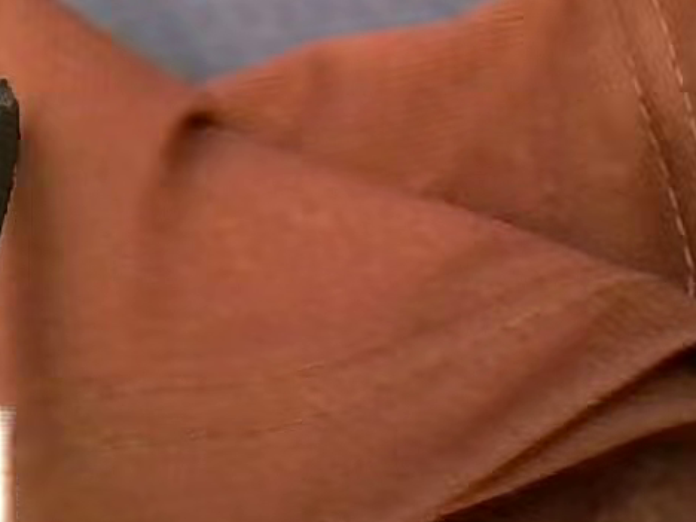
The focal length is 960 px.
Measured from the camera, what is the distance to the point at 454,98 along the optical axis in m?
0.150

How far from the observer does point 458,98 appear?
0.150 meters

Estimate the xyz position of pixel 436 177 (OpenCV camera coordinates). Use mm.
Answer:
(14, -14, 152)

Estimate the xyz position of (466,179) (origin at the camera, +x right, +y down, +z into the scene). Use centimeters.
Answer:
(1.8, -1.3, 15.1)

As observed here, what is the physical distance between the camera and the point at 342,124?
6.09 inches

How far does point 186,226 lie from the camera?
131mm

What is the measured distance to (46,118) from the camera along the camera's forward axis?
0.133 meters

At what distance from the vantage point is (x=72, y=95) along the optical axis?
13.4cm

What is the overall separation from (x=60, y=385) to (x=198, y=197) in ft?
0.103

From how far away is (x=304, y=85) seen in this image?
15.8cm

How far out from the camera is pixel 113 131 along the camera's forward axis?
0.440 ft

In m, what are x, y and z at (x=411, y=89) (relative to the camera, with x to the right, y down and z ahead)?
(0.010, -0.028, 0.152)

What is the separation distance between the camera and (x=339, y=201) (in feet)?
0.409
